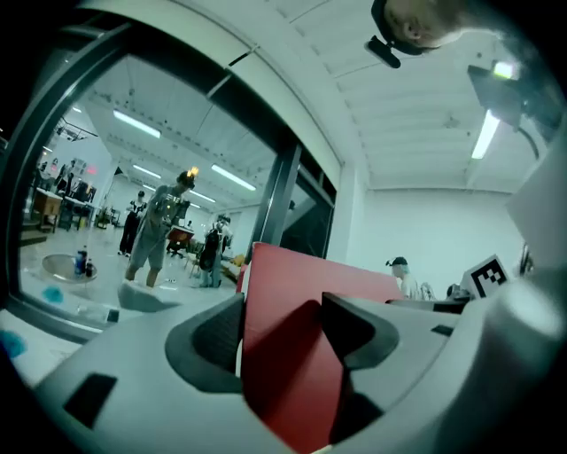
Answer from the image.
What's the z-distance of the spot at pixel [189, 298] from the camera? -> Roughly 1.831 m
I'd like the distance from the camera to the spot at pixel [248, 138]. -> Roughly 2.122 m
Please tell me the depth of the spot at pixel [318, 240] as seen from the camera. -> Roughly 1.647 m
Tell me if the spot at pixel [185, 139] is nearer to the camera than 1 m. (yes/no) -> No
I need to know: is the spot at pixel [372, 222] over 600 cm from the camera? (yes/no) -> No
